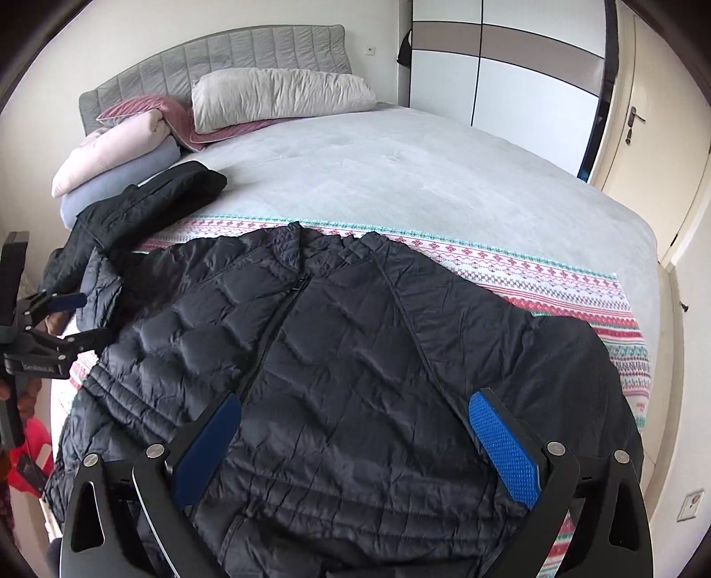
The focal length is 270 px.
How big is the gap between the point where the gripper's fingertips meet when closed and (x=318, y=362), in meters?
0.15

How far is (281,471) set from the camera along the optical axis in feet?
0.70

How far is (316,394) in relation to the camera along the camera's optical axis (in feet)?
0.84

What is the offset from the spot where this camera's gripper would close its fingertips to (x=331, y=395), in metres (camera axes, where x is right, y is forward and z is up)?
(-0.024, 0.124, -0.043)

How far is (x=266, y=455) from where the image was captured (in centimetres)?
22.3

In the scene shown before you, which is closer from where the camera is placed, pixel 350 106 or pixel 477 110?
pixel 350 106

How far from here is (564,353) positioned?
23.0 cm

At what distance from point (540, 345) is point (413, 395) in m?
0.16

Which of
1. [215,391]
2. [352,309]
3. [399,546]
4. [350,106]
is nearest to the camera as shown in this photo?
[399,546]

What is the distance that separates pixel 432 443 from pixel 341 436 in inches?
3.28

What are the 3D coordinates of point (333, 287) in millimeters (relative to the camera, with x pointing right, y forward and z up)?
(-29, 346, 31)

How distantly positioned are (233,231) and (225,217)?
76 millimetres

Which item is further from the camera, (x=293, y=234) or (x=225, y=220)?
(x=225, y=220)

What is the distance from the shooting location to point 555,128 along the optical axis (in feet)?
3.71

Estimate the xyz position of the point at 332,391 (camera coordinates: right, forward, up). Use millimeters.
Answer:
(-23, 255, -76)

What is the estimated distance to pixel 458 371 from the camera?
25.4 centimetres

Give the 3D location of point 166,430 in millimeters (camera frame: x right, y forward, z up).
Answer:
(-204, 223, -127)

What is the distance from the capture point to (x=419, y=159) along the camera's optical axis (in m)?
0.69

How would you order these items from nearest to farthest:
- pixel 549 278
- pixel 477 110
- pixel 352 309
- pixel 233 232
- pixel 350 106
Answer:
pixel 352 309, pixel 549 278, pixel 233 232, pixel 350 106, pixel 477 110

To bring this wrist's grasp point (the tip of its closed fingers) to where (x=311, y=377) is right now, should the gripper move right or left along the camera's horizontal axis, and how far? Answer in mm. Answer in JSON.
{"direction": "left", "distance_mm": 45}

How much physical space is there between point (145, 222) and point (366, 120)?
3.305 feet

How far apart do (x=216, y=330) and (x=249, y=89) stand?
1221mm

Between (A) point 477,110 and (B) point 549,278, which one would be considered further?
(A) point 477,110

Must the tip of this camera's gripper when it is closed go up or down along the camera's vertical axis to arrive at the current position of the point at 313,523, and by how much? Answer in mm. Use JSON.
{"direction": "down", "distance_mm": 135}

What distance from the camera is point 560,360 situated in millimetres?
229

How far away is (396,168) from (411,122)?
22.81 inches

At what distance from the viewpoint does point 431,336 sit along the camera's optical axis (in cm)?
28.0
